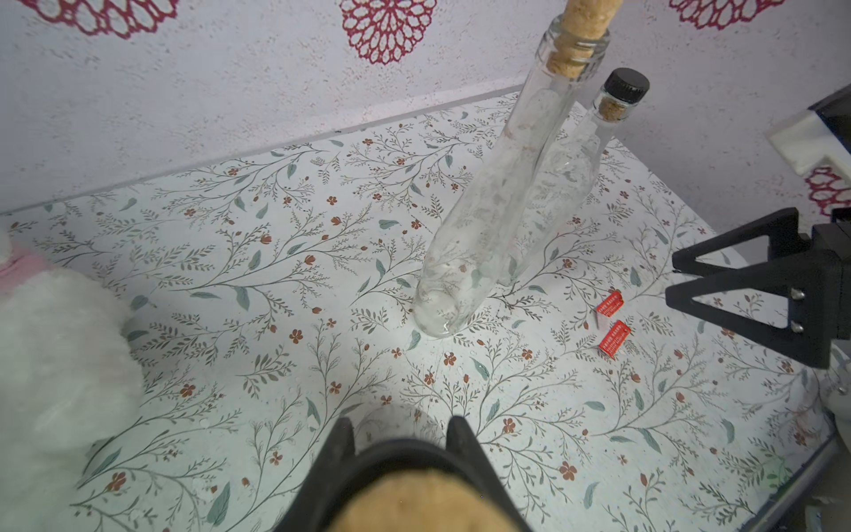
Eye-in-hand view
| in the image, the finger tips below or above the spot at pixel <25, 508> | above |
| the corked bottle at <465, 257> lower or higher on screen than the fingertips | higher |
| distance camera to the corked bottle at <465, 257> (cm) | 25.0 |
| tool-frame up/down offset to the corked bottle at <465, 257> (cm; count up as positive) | -2.1 |
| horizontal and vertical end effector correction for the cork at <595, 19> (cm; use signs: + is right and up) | (+7.7, +11.6) |
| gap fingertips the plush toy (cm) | 29.6 |
